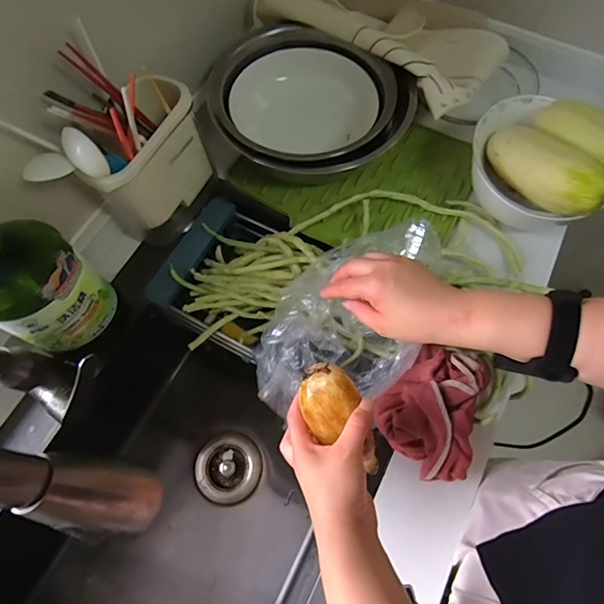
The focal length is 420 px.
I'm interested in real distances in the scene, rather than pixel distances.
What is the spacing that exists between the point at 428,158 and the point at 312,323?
0.39m

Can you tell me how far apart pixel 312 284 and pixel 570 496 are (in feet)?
1.20

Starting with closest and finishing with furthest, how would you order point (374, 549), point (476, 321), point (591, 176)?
1. point (374, 549)
2. point (476, 321)
3. point (591, 176)

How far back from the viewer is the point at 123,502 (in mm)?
276

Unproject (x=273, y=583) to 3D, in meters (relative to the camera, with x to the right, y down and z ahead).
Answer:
(-0.069, 0.694, 1.036)

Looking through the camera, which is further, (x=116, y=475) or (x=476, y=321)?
(x=476, y=321)

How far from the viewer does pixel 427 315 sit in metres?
0.39

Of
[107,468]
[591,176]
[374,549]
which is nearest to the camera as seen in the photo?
[107,468]

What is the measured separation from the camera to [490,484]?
473mm

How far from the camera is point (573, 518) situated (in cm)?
34.7

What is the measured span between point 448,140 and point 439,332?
44.8cm

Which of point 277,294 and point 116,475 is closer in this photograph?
point 116,475

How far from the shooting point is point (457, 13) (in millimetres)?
714

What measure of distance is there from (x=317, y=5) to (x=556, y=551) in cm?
72.9

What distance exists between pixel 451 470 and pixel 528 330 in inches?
7.83

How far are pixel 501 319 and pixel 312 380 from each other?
7.01 inches

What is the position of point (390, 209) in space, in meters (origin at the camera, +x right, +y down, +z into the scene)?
(0.137, -0.144, 0.653)

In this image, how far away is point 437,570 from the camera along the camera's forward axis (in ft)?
1.76

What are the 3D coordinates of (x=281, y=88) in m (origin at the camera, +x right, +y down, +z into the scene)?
(-0.032, -0.336, 0.662)

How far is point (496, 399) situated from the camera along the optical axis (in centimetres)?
52.9

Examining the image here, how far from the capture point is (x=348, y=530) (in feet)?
1.07

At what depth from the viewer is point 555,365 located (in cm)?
36.4
